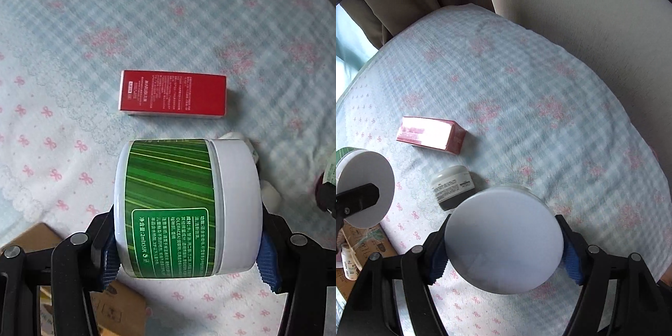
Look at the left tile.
Q1. What is the distance between the camera and the bed near 228,12? Measure in millimetres. Return JSON.
A1. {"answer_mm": 244}

Q2. Tell me the distance from the camera to the cardboard box near 112,314. Measure in millimetres. Return JSON.
A2. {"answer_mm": 209}

Q3. Give me the range from the camera to the red carton near 174,94. Measure in millimetres. Return JSON.
A3. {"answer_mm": 220}

Q4. the depth at the point at 213,202? Measure in millimetres. Return JSON.
A4. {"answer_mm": 86}

Q5. Between the green-labelled jar near 185,206 and the point at 72,163, which is nearer the lens? Return JSON.
A5. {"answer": "green-labelled jar near 185,206"}

Q6. Is the point at 110,1 at less than 400 mm from the camera? Return JSON.
A6. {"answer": true}

Q7. Does the point at 204,9 lie beyond 590 mm of the camera? Return JSON.
A7. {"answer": false}

